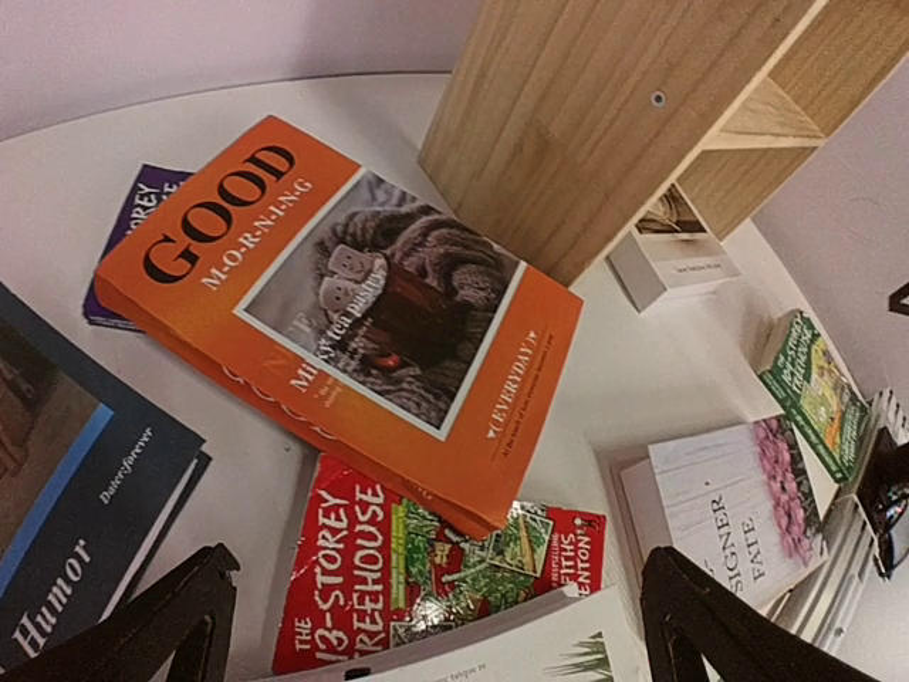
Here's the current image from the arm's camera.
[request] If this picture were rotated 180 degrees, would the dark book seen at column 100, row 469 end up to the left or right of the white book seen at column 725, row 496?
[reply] Right.
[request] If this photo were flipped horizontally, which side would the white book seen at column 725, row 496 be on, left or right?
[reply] Left.
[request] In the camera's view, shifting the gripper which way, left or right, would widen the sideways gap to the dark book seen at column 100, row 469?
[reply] Right.
